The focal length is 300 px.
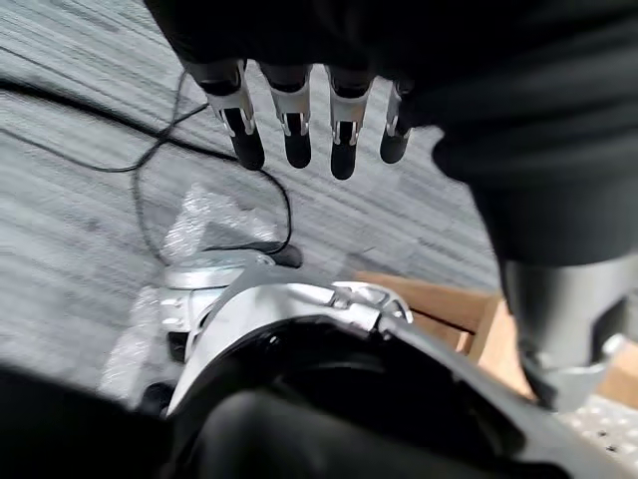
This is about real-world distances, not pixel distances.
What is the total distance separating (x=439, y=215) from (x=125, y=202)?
65.2cm

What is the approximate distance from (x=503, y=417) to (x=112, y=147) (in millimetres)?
702

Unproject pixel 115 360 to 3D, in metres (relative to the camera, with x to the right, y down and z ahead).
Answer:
(-0.422, 0.222, 0.601)

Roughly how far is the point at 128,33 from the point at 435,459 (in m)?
0.767

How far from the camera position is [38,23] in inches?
20.90

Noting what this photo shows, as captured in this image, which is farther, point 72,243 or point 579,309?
point 72,243

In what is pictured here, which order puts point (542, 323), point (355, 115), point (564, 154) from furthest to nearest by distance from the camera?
point (355, 115)
point (542, 323)
point (564, 154)

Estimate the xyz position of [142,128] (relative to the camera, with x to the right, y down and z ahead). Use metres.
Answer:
(-0.350, -0.227, 0.570)

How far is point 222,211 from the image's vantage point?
23.96 inches

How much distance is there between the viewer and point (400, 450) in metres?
0.072

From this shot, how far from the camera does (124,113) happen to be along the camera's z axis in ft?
1.848

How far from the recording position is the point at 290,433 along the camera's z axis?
7.5 centimetres

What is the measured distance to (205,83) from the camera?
0.118 meters

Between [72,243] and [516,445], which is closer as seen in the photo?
[516,445]

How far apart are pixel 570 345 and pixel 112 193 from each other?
703 millimetres

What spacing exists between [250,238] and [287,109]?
484 mm

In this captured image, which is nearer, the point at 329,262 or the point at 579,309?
the point at 579,309

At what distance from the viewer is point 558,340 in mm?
69

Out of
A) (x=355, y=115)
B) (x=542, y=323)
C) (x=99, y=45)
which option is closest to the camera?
(x=542, y=323)

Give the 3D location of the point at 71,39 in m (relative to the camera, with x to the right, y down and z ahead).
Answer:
(-0.466, -0.380, 0.541)

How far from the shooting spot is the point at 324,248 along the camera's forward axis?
0.655m

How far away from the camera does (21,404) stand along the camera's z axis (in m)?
0.066
